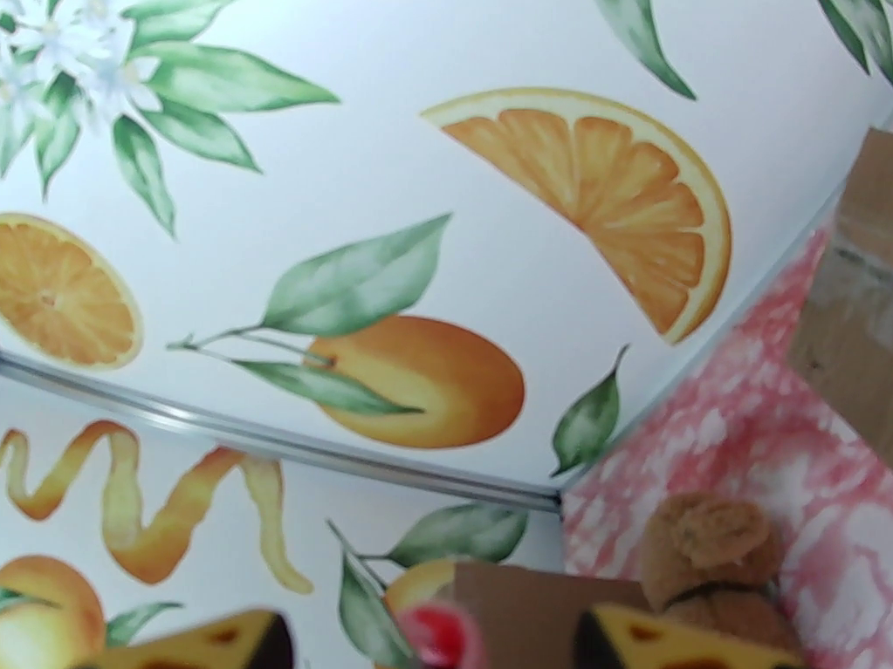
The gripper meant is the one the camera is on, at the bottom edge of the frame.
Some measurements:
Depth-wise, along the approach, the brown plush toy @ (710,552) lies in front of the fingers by 18.6 cm.
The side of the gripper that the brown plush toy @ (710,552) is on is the right.
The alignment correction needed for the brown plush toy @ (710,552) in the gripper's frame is 18.5 cm right and 19.0 cm down.
